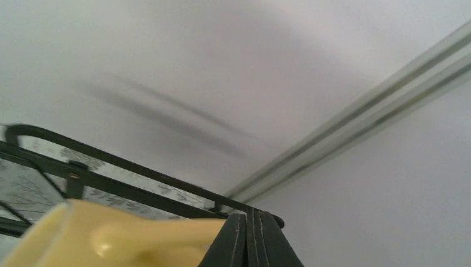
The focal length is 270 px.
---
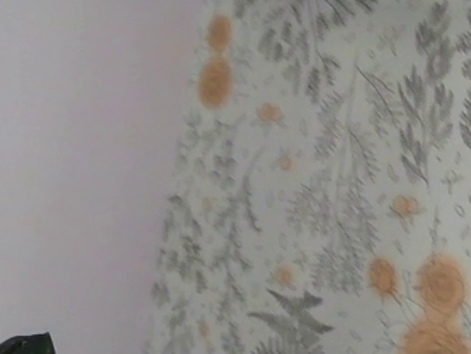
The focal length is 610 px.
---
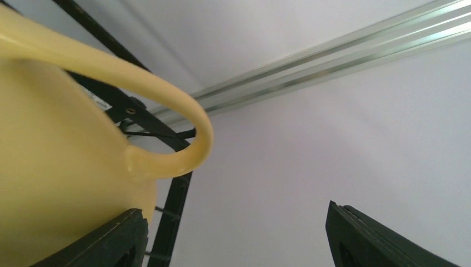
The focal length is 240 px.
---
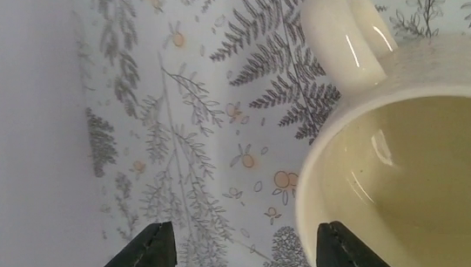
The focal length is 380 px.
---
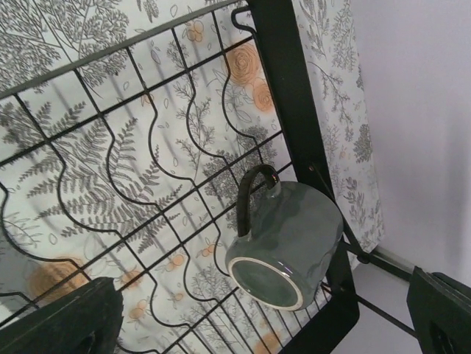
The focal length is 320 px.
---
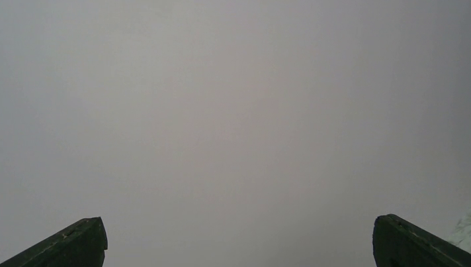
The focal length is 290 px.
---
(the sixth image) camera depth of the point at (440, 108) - 53 centimeters
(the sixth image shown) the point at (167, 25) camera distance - 42 centimeters
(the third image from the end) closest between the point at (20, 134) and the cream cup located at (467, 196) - the cream cup located at (467, 196)
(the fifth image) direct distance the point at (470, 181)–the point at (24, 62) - 43 centimeters
